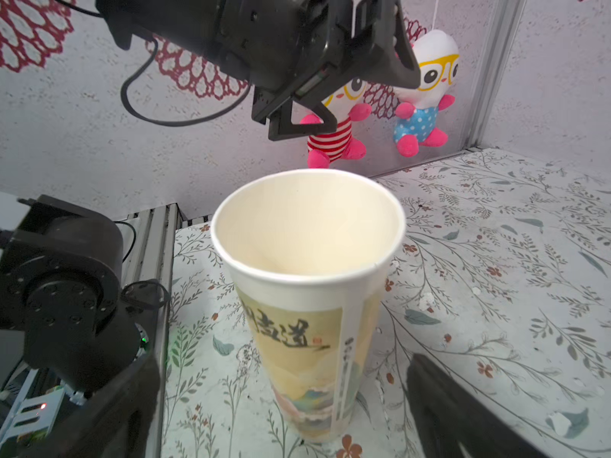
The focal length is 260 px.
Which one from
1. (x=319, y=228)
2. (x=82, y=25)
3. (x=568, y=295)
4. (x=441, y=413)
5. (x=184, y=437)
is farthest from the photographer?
(x=82, y=25)

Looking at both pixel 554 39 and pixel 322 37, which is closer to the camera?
pixel 322 37

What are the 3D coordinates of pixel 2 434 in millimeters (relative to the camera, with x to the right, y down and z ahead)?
(-247, 157, 190)

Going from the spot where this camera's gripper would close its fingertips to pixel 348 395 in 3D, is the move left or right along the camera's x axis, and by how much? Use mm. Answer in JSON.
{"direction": "right", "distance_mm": 32}

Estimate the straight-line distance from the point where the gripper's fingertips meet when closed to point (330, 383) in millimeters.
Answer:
47

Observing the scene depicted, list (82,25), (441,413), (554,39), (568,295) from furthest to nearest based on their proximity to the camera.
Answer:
(554,39)
(82,25)
(568,295)
(441,413)

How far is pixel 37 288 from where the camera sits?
0.444 ft

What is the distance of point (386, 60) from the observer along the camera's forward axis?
160mm

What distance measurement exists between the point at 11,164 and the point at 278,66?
1.573 ft

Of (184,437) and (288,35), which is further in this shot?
(184,437)

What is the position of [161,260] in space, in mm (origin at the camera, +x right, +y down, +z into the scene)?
(-217, 44, 366)

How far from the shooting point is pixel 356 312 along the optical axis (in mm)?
103

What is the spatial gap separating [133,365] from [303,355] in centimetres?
6.6

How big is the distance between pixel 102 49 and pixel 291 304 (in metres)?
0.468

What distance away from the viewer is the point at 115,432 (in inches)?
2.78

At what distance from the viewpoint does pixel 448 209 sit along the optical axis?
0.432 meters

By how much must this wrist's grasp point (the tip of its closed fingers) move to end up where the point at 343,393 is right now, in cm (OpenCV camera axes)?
(2.9, 3.7, 5.1)

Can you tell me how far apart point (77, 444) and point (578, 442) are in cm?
29.2

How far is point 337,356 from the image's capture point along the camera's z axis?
0.118 m

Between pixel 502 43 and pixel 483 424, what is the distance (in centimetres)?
75.4

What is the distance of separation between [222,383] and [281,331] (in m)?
0.164

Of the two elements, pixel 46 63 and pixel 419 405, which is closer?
pixel 419 405

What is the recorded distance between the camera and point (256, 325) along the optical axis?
4.56 inches

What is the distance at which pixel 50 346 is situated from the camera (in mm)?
155

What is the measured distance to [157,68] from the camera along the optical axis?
0.382 m

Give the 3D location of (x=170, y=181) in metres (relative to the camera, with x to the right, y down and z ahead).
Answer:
(-0.260, -0.085, 0.468)

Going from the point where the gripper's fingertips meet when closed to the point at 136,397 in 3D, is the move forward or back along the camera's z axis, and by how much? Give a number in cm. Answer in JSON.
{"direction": "back", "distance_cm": 1.7}
